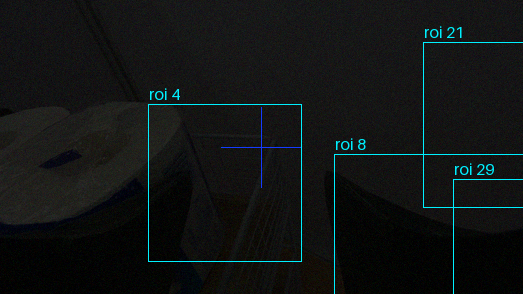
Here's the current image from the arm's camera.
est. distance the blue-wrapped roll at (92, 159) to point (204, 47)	0.36 metres.
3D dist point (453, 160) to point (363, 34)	0.19 metres.
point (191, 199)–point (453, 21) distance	0.28 metres.
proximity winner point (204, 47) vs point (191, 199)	Point (191, 199).
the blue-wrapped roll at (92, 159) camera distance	0.13 metres.
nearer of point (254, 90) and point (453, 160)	Point (453, 160).
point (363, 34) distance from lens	0.29 metres.
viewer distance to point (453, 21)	0.24 metres.
